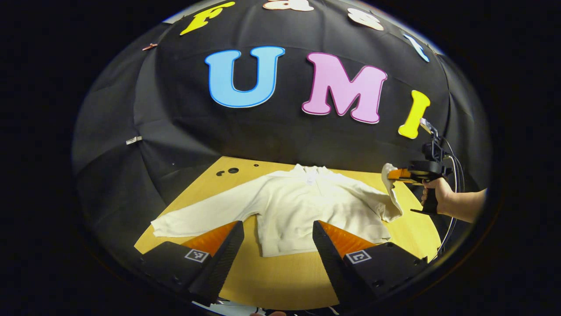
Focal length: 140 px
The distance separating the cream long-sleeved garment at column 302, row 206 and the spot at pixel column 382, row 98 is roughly 0.613 m.
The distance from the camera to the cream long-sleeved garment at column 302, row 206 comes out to 0.470 m.
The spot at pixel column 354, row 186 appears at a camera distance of 0.570 m.
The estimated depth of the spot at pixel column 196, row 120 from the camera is 0.587 m.
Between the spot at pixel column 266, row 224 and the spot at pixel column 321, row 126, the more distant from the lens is the spot at pixel column 321, row 126.
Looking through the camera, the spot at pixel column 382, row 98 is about 0.427 m away.
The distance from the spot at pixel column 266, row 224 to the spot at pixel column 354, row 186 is 0.434 m.
